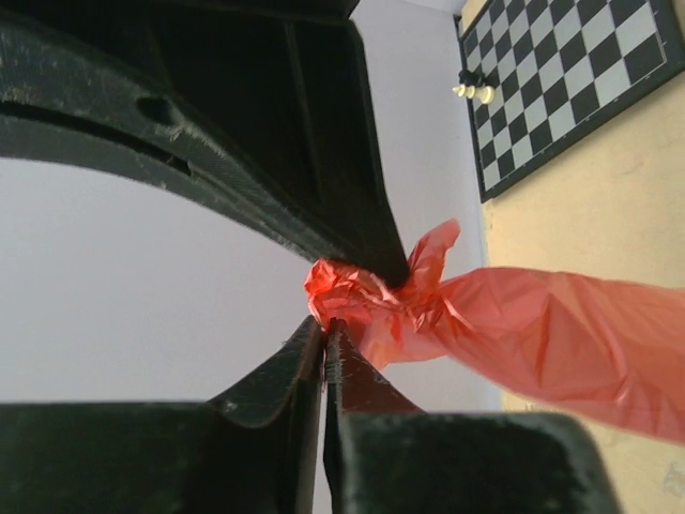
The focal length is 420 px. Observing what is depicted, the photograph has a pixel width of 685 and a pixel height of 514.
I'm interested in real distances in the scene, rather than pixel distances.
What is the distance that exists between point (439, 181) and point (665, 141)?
0.35m

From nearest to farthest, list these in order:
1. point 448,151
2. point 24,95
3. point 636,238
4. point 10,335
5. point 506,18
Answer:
1. point 24,95
2. point 636,238
3. point 10,335
4. point 506,18
5. point 448,151

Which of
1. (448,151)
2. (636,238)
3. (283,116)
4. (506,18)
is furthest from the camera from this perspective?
(448,151)

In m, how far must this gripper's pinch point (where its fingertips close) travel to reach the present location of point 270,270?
0.47

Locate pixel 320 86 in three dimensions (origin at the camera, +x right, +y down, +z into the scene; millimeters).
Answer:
(-9, -52, 125)

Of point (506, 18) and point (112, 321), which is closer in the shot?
point (112, 321)

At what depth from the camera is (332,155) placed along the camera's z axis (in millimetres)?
124

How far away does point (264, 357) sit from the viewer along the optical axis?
0.58 meters

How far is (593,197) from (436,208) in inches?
10.52

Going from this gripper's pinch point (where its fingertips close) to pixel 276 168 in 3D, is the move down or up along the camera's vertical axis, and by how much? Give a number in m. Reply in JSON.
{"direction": "up", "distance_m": 0.049}

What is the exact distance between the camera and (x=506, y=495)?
3.0 cm

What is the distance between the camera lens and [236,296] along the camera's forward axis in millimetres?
585

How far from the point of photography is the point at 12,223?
0.51 meters

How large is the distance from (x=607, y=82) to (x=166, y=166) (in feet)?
1.63

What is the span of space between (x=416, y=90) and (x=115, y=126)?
73.1cm

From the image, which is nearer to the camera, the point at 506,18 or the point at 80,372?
the point at 80,372

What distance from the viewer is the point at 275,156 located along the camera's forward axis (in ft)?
0.37

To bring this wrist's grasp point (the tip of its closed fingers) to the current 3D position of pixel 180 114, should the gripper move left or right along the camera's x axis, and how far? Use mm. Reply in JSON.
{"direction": "left", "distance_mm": 30}

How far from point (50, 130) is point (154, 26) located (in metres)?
0.04

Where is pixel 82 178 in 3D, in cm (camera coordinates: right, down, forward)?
(-35.5, -10.9, 55.1)

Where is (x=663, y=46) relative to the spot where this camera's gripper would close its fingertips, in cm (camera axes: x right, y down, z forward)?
(30.4, -22.6, 24.1)

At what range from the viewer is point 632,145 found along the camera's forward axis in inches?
17.18

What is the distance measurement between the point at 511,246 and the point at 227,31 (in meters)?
0.58

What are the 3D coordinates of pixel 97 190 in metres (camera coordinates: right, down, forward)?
(-0.337, -0.094, 0.554)

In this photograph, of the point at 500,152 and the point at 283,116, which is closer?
the point at 283,116

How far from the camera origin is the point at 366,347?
0.13 m

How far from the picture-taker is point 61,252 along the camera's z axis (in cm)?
52.4
